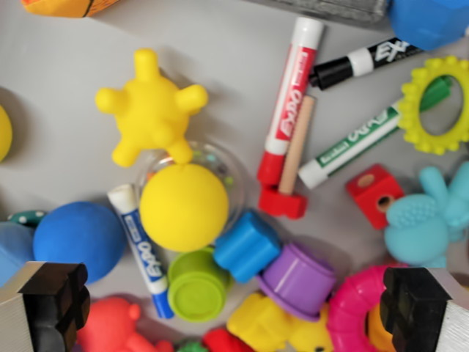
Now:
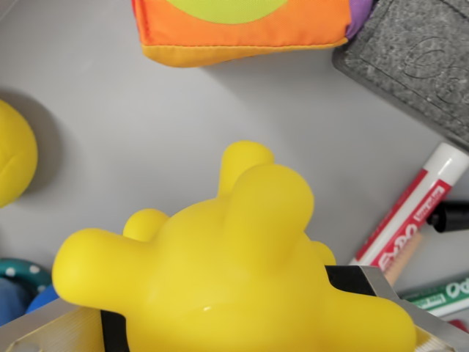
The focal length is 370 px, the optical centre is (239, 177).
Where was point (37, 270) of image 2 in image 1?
[41, 214]
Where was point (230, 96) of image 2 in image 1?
[128, 36]
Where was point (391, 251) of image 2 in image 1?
[287, 116]
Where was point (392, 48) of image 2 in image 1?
out of view
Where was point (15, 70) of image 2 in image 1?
out of view
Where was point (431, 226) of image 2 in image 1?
[316, 87]
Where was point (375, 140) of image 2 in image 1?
[248, 35]
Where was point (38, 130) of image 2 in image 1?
[6, 108]
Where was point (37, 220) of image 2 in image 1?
[29, 177]
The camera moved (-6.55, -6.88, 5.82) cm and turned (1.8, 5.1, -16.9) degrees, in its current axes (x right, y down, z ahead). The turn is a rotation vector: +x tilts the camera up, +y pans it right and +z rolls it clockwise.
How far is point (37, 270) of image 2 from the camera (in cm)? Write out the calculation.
Same point in image 1: (41, 214)
Lens distortion: small
With the camera's turn undone = (41, 214) rotated by (-1.8, -5.1, 16.9) degrees = (-8, 160)
Parallax in y = 160 − 270 = -110 px
Pixels from centre = 160 − 177 = -17 px
Depth = (focal length × move down − pixels from centre × move ahead) ÷ parallax = (370 × (-6.88) − (-17) × 5.82) ÷ (-110) = (-2545.6 − (-98.94)) ÷ (-110) = -2446.66 ÷ (-110) = 22.2 cm
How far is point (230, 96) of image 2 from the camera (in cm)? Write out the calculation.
Same point in image 1: (128, 36)
Lens distortion: small
With the camera's turn undone = (128, 36) rotated by (-1.8, -5.1, 16.9) degrees = (139, 14)
Parallax in x = 139 − 230 = -91 px
Pixels from centre = 139 − 239 = -100 px
Depth = (focal length × move right − pixels from centre × move ahead) ÷ parallax = (370 × (-6.55) − (-100) × 5.82) ÷ (-91) = (-2423.5 − (-582)) ÷ (-91) = -1841.5 ÷ (-91) = 20.2 cm
